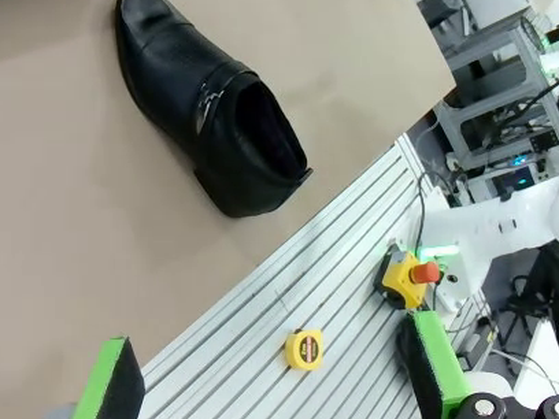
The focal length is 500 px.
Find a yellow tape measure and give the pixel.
(303,347)
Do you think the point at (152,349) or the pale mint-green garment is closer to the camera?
not in view
